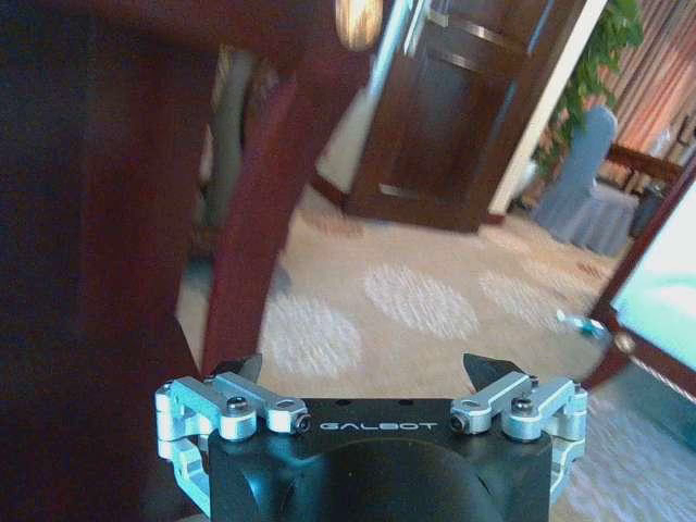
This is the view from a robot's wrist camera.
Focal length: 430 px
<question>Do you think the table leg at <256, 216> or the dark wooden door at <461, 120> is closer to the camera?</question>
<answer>The table leg.</answer>
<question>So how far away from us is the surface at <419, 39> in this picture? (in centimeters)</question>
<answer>177.3 centimeters.</answer>
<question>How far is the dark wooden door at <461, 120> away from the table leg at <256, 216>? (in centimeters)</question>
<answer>182.5 centimeters.</answer>
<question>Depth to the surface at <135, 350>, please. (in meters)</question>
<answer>0.810 meters.</answer>
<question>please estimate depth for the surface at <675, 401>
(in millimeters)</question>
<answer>1447 millimeters.</answer>
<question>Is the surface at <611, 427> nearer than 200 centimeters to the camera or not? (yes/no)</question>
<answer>Yes.</answer>
